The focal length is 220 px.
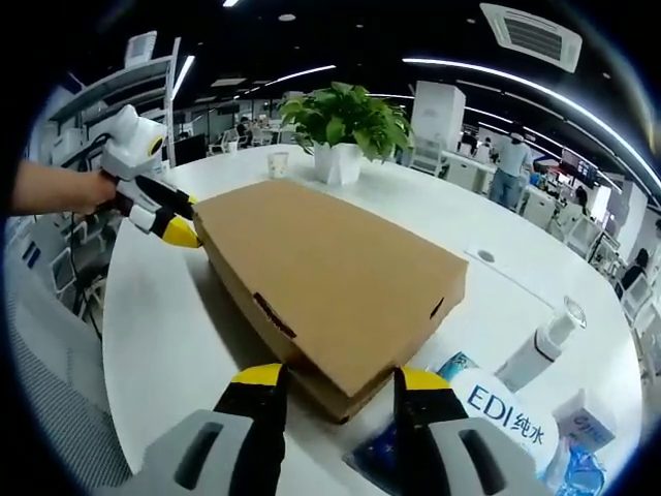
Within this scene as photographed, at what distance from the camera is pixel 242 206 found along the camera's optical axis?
0.216 metres

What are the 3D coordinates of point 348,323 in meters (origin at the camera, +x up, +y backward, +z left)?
(-0.029, -0.108, -0.004)

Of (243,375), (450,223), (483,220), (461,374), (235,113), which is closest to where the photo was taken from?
(243,375)

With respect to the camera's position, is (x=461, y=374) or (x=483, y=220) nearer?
(x=461, y=374)

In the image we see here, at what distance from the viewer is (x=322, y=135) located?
500mm

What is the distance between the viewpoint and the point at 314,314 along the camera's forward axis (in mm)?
111

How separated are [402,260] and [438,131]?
5394mm

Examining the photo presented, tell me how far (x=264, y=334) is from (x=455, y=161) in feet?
10.478

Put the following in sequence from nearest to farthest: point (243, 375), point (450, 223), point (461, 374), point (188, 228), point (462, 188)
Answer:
point (243, 375) → point (461, 374) → point (188, 228) → point (450, 223) → point (462, 188)

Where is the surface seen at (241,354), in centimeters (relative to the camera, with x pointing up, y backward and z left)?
(-8.4, -18.0, 9.5)

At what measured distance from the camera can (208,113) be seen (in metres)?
4.140

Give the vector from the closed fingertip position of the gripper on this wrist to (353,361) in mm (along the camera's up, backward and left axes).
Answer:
(12, 35, 6)

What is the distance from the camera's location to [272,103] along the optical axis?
5031 mm

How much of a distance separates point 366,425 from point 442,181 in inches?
39.04

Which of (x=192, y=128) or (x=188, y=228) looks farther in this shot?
(x=192, y=128)

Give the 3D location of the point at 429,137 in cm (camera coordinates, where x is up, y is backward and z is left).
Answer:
(300.2, -418.2, -205.7)

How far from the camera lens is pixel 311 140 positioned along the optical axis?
542 millimetres

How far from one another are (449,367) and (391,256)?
9.6 cm

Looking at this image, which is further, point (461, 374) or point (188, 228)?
point (188, 228)

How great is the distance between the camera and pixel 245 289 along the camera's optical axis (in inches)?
4.97

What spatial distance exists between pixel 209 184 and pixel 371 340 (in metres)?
0.749

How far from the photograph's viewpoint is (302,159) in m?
0.928

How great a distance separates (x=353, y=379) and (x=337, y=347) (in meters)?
0.018

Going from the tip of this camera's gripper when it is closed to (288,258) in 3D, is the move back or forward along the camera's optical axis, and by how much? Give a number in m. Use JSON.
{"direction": "forward", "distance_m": 0.018}

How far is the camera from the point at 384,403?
0.510 feet

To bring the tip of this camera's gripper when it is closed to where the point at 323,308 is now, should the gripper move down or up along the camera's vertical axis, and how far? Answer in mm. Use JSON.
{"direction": "up", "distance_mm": 33}

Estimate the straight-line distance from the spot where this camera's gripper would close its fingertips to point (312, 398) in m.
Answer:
0.071
